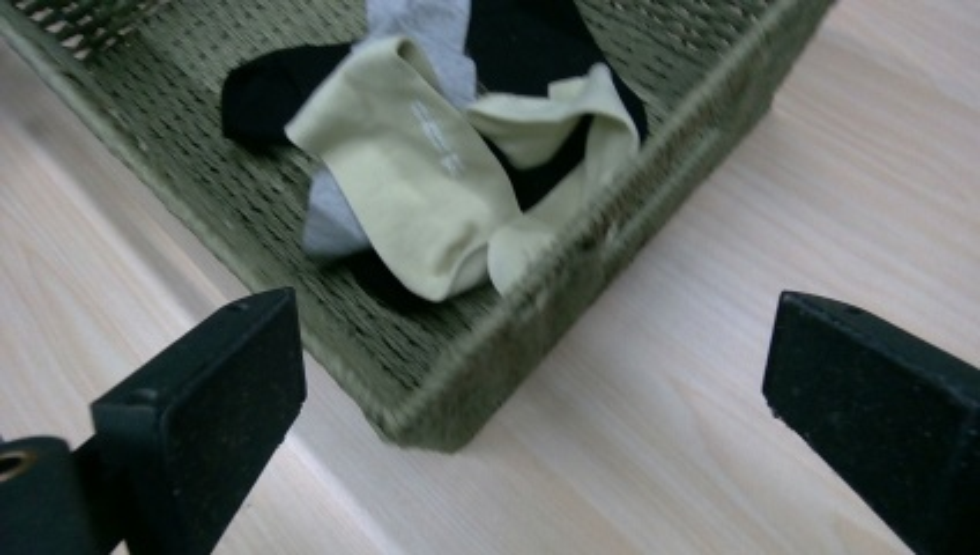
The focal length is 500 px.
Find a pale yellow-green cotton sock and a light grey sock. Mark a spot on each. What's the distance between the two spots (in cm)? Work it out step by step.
Pale yellow-green cotton sock: at (424, 181), depth ≈ 25.7 cm
Light grey sock: at (336, 239), depth ≈ 25.4 cm
Offset across the image ≈ 5.3 cm
Depth offset = 25.7 - 25.4 = 0.3 cm
Distance = sqrt(offset across the image^2 + depth offset^2) = sqrt(5.3^2 + 0.3^2) = 5.3 cm
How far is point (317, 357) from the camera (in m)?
0.14
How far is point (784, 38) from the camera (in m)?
0.18
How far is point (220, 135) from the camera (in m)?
0.32
